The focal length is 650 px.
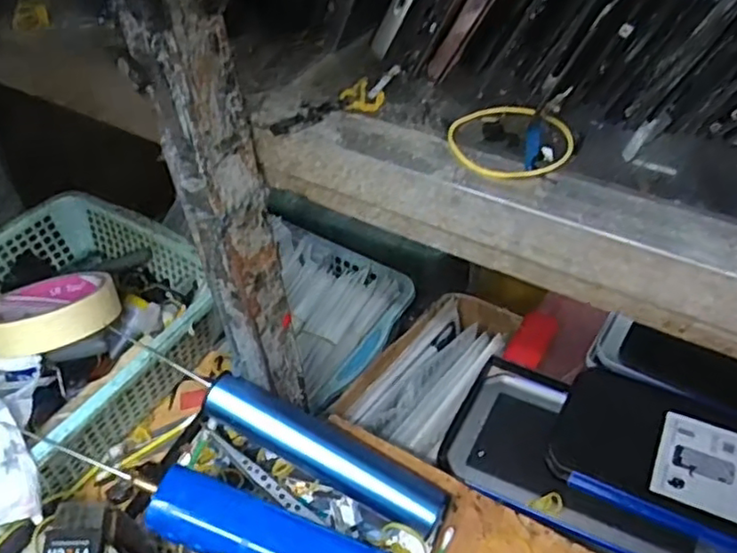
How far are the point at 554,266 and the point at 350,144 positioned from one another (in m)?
0.099

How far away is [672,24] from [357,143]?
0.127m

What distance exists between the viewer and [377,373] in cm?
57.4

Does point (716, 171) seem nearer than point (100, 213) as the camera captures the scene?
Yes

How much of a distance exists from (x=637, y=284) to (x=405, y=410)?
1.113ft

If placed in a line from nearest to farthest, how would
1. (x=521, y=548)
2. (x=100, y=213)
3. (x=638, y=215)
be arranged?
(x=638, y=215)
(x=521, y=548)
(x=100, y=213)

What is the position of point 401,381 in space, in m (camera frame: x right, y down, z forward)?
(0.029, 0.093, 0.570)

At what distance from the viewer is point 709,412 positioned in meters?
0.425

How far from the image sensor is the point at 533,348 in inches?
19.80

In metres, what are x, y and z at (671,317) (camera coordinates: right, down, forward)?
(0.112, 0.015, 0.240)

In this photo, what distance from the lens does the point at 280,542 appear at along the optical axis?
34.4 centimetres

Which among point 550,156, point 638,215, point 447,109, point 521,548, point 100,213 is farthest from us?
point 100,213

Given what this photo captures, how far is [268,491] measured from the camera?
39.9 cm

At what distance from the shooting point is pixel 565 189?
0.247m

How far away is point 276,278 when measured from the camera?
35.9 cm

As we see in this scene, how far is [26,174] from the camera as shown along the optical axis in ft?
2.082

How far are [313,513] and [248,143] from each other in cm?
23.0

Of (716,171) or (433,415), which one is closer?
(716,171)

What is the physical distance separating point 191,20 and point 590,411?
343 millimetres

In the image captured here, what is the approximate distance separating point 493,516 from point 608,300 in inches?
7.79

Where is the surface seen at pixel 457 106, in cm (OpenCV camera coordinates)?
(4.0, -7.7, 29.3)

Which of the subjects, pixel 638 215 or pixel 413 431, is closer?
pixel 638 215

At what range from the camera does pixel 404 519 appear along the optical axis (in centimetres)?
37.0
